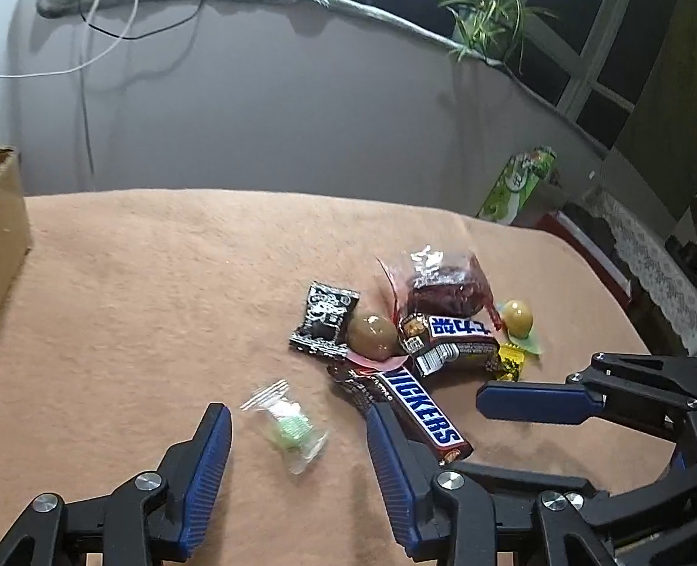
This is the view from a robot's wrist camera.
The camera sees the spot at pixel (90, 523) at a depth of 2.0 in.
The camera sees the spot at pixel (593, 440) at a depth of 8.2 in.
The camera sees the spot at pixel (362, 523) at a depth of 4.8 in.
